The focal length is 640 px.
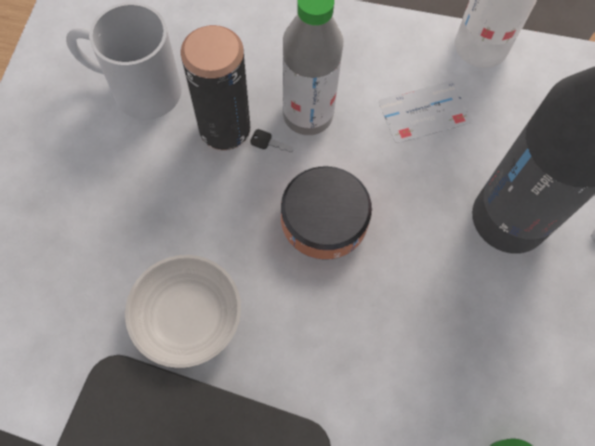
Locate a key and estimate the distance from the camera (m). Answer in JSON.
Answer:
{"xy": [267, 141], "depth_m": 0.649}

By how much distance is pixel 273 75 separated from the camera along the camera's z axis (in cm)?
68.3

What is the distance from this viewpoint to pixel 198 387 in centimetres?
55.1

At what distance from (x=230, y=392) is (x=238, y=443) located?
43 millimetres

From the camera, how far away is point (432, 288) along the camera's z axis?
59.9cm

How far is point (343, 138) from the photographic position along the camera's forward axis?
656 millimetres

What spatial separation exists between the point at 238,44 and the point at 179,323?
0.822ft

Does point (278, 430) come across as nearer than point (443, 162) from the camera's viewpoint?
Yes

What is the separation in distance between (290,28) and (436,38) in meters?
0.232

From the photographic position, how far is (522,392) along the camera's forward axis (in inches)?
22.24

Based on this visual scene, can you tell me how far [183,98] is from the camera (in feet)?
2.197

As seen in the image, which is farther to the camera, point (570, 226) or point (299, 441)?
point (570, 226)

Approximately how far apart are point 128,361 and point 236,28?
0.375m

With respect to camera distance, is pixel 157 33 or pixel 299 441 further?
pixel 157 33

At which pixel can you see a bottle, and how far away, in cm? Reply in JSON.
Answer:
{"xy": [310, 67], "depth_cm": 54.8}

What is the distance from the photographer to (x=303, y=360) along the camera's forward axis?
57.1cm

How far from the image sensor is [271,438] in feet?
1.761

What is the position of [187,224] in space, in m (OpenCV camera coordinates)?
(-0.106, 0.001, 0.617)

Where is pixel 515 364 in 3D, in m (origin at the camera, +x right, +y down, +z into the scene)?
(0.195, 0.127, 0.574)
